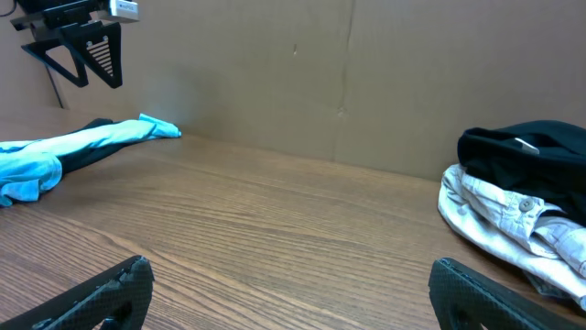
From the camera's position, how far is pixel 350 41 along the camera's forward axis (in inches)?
20.89

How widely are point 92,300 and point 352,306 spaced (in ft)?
0.961

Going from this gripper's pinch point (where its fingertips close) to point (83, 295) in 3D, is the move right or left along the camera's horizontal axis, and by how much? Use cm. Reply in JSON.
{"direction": "left", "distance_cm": 4.6}

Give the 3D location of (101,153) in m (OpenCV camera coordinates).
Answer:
(-0.385, -0.021, 0.601)

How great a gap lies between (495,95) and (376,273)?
37.0cm

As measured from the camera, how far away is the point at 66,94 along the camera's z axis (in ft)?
2.838

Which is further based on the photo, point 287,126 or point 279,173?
point 287,126

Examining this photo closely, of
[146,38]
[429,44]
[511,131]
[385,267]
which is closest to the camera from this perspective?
[385,267]

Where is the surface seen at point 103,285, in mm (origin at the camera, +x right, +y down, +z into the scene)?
(-46, 30, 72)

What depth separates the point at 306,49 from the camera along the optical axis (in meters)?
0.562

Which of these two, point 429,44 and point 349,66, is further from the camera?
point 349,66

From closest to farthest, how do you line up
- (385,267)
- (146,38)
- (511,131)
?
(385,267), (511,131), (146,38)

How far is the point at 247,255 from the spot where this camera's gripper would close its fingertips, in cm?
29.2

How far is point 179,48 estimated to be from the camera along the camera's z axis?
0.656 meters

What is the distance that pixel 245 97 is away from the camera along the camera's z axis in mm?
654

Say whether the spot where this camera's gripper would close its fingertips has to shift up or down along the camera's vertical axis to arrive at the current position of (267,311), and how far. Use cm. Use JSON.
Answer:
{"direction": "down", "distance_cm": 11.4}

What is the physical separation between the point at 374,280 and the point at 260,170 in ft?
1.049

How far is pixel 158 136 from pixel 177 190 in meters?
0.274

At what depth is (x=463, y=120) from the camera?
527 millimetres

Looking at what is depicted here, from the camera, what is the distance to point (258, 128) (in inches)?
26.75

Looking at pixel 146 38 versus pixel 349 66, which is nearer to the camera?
pixel 349 66

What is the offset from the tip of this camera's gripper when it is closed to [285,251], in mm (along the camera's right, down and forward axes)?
(-6, 78, 287)

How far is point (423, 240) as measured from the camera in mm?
418

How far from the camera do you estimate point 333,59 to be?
1.819 feet

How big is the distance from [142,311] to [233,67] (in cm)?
60.2

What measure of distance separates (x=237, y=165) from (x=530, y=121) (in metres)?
0.528

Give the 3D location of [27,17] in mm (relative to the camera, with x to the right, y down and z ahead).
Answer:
(-306, -169, 342)
